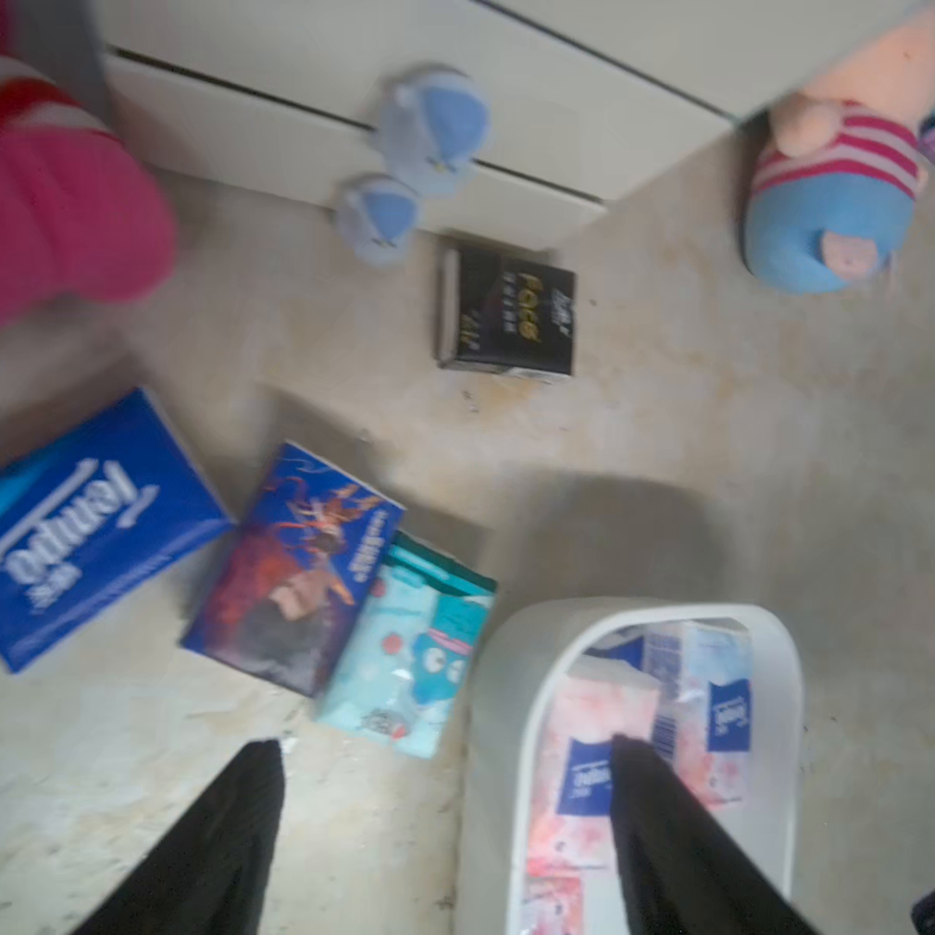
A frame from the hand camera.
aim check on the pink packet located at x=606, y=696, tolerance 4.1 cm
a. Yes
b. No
b
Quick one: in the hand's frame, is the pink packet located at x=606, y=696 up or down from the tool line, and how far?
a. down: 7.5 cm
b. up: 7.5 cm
a
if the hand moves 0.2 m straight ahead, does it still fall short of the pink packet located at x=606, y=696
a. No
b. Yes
a
